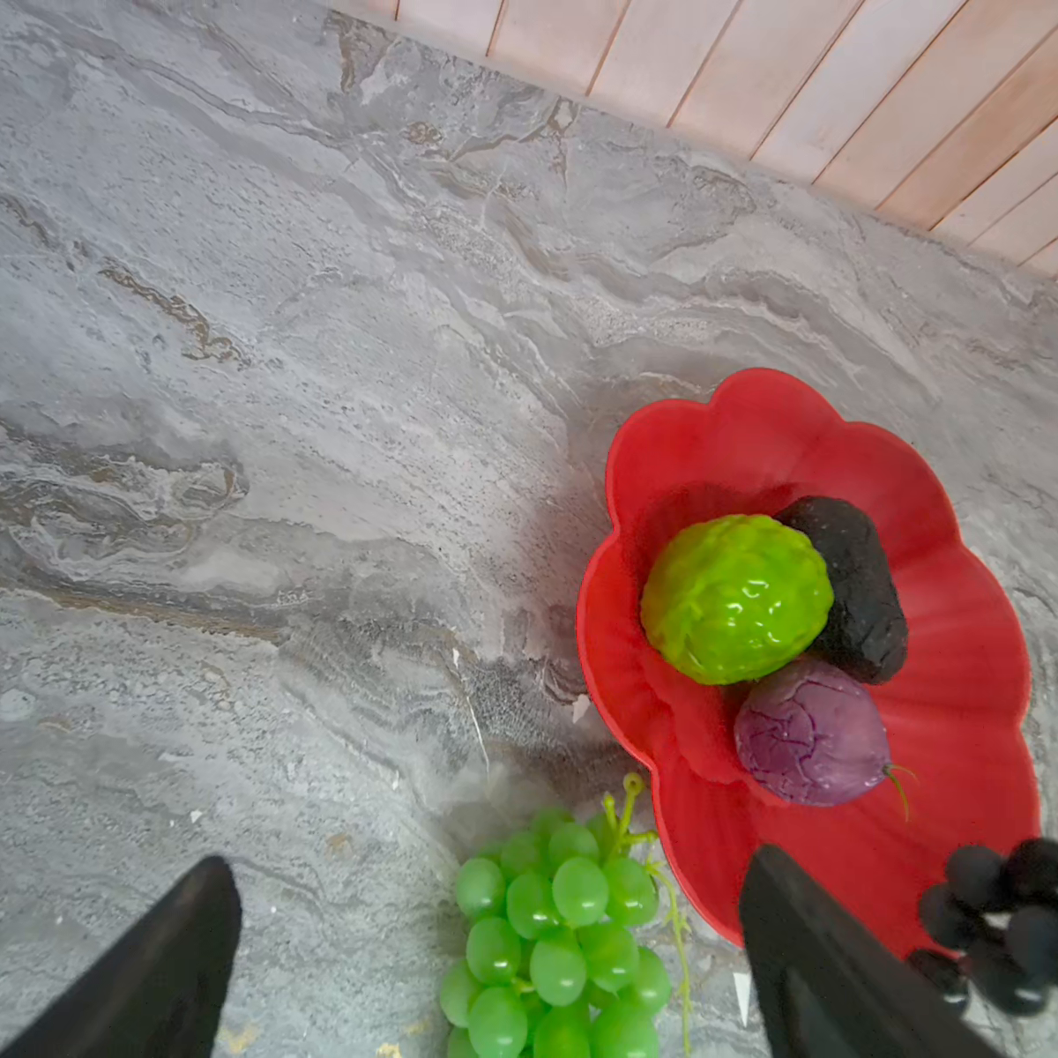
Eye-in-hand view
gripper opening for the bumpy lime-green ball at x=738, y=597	7.5 cm.
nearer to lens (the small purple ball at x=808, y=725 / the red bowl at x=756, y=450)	The small purple ball.
